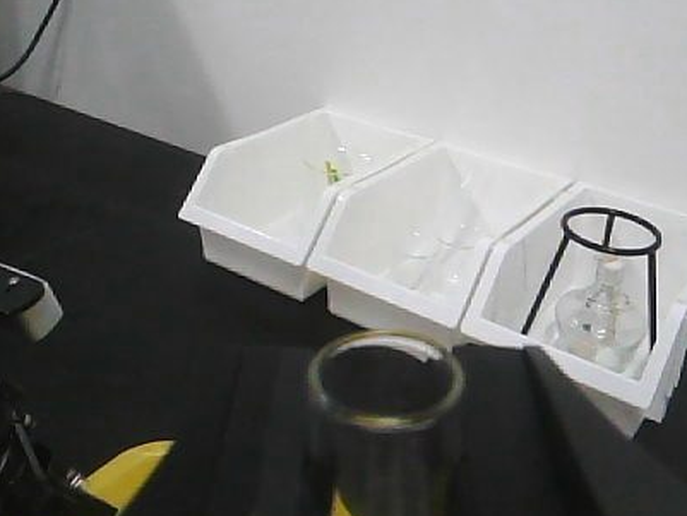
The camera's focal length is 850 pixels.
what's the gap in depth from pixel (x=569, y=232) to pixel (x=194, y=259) Approx. 19cm
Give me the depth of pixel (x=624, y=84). Approx. 76cm
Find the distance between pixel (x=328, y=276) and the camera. Approx. 75cm
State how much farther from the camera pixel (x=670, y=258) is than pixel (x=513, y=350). Approx. 65cm
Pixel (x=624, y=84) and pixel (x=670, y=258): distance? Approx. 16cm
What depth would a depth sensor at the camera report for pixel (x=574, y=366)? Approx. 63cm
